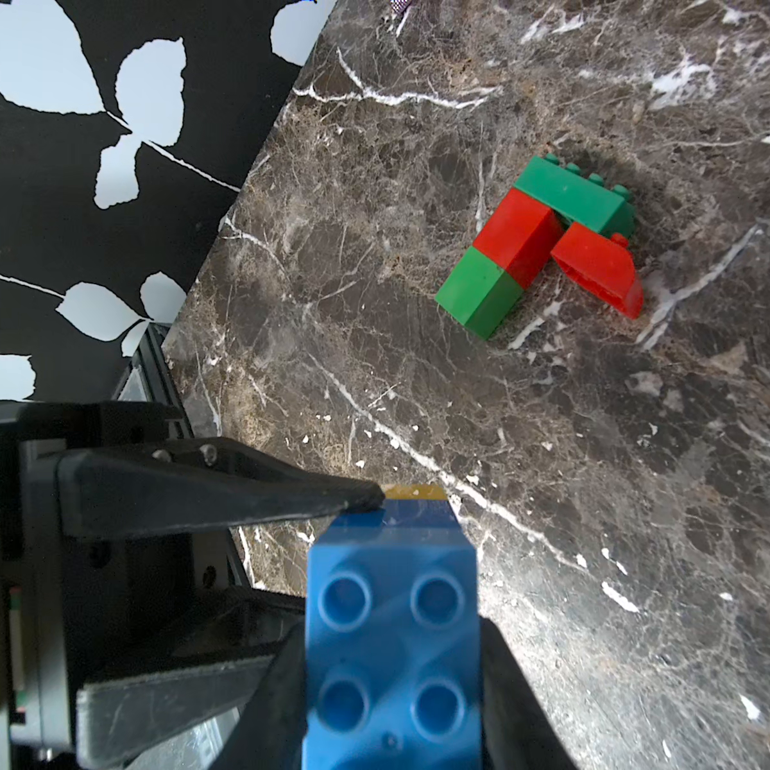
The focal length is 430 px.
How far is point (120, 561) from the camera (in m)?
0.124
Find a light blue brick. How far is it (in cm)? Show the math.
Position in the image: (393, 667)
Endpoints: (306, 634), (479, 634)
Apparent size = 479 − 306 = 173 px
True size ≈ 3.2 cm
Distance = focal length × true size ÷ apparent size = 430 × 3.2 ÷ 173 = 8.0 cm
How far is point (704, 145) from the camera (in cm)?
22.7
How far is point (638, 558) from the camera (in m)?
0.216
